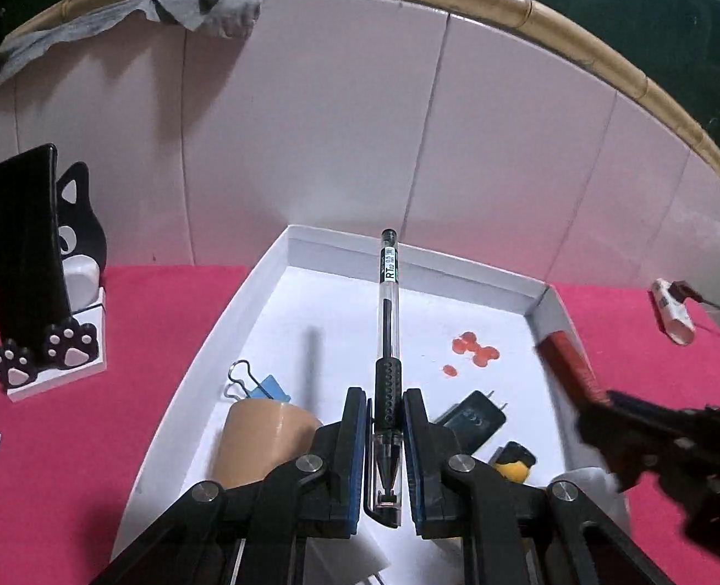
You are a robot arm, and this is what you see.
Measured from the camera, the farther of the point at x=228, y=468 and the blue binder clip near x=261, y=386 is the blue binder clip near x=261, y=386.
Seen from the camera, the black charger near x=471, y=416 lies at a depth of 18.2 centimeters.
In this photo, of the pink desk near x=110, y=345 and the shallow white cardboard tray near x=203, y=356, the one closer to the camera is the shallow white cardboard tray.
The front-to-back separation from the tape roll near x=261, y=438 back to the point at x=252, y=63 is 7.0 centimeters.
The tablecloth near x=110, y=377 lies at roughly 18.4 centimeters from the camera.
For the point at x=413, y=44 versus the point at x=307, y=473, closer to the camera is the point at x=307, y=473.
